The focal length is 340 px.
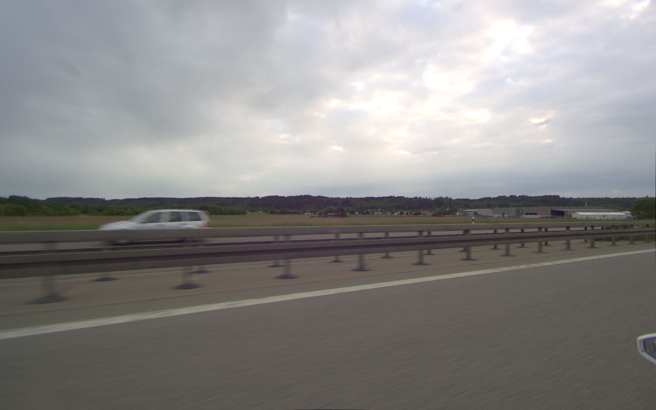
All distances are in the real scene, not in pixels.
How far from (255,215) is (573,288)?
13.4m

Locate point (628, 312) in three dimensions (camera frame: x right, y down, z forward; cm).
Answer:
(432, 146, 488)

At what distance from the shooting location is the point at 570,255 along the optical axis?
10.8 meters

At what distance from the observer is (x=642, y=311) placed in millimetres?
5002

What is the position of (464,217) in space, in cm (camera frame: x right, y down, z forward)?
(1492, 102, 3735)

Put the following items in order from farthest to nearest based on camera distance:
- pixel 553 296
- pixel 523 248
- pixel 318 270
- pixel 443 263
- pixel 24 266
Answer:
pixel 523 248
pixel 443 263
pixel 318 270
pixel 553 296
pixel 24 266

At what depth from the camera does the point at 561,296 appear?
18.8ft

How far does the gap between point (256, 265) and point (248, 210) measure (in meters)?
7.73

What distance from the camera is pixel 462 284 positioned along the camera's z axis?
6.42 m

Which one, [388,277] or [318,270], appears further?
[318,270]

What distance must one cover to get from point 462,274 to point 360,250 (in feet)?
7.39

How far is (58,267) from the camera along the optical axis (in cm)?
498

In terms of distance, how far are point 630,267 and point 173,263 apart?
11017 millimetres

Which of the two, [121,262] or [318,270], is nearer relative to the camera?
[121,262]

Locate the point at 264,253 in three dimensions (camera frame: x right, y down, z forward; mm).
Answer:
(-1293, 867, 6571)

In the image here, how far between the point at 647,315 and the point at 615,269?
14.4ft

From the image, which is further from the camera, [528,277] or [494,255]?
[494,255]

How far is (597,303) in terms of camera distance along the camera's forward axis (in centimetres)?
534

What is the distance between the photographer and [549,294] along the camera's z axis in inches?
229

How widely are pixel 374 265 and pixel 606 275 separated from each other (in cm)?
523

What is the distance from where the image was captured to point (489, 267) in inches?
324

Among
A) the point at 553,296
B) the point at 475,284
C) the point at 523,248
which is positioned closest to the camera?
the point at 553,296

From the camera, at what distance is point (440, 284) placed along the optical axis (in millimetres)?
6331
